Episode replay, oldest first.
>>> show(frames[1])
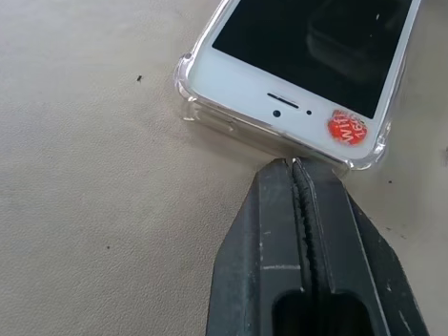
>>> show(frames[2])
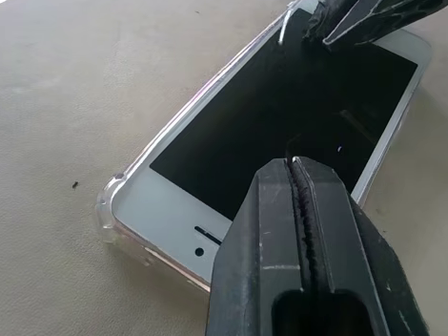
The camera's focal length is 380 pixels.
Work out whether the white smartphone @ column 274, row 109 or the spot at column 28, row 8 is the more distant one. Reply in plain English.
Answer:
Of the white smartphone @ column 274, row 109 and the spot at column 28, row 8, the more distant from the viewpoint is the spot at column 28, row 8.
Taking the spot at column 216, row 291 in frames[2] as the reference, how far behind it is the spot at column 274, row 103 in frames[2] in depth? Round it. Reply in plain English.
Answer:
The depth of the spot at column 274, row 103 in frames[2] exceeds that of the spot at column 216, row 291 in frames[2] by 6 cm.
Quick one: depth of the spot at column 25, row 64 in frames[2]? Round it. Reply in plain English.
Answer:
Relative to the camera, the spot at column 25, row 64 in frames[2] sits at a depth of 13 cm.
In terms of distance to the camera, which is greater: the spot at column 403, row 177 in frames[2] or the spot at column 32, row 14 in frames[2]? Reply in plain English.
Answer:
Between the spot at column 403, row 177 in frames[2] and the spot at column 32, row 14 in frames[2], the one lying at greater depth is the spot at column 32, row 14 in frames[2].
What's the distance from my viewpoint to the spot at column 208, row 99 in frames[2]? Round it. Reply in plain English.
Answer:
From where the picture was taken, the spot at column 208, row 99 in frames[2] is about 13 cm away.
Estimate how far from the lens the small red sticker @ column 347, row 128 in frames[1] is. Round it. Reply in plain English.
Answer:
The distance from the camera to the small red sticker @ column 347, row 128 in frames[1] comes out to 10 cm.
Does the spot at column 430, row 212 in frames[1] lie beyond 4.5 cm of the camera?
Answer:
Yes
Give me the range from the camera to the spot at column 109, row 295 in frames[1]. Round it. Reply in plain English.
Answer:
From the look of it, the spot at column 109, row 295 in frames[1] is 9 cm from the camera.
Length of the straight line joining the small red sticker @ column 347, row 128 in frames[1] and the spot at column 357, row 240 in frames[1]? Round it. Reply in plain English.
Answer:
The direct distance between the small red sticker @ column 347, row 128 in frames[1] and the spot at column 357, row 240 in frames[1] works out to 5 cm.
